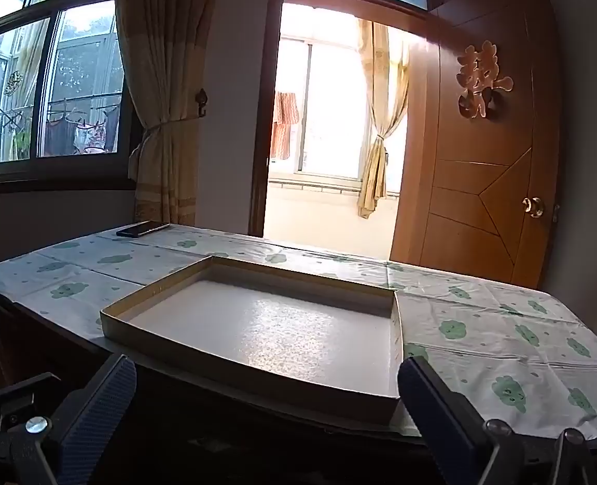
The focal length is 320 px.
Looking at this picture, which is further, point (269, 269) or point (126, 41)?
point (126, 41)

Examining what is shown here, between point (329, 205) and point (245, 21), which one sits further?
point (329, 205)

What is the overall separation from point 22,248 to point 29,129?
599mm

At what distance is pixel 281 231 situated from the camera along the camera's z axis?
2.890 metres

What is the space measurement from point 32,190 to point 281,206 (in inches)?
82.46

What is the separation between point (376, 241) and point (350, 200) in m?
0.494

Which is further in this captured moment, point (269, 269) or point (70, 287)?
point (269, 269)

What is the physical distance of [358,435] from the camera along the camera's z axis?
7.39 inches

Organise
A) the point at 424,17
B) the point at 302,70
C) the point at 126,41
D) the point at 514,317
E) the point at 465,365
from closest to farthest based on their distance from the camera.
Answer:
the point at 465,365 → the point at 514,317 → the point at 126,41 → the point at 424,17 → the point at 302,70

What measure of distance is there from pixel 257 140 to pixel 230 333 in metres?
1.072

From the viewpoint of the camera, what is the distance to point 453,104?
1.157 metres

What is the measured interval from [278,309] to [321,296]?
0.077m

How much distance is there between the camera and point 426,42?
1.277 m

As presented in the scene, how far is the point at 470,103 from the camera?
1.053 metres

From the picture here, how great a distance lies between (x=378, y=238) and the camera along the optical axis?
122.80 inches

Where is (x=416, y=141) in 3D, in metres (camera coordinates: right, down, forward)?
(0.599, -0.514, 1.473)

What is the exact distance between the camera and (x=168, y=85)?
3.429 ft

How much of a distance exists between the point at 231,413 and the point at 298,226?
274.0 centimetres

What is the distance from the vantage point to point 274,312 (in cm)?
36.4

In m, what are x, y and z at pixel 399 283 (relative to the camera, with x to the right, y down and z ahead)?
(0.174, 0.069, 0.525)

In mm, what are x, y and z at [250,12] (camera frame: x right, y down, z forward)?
(-177, -1000, 1096)

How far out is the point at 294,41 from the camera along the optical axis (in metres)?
2.548

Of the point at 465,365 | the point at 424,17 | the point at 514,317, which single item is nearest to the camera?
the point at 465,365
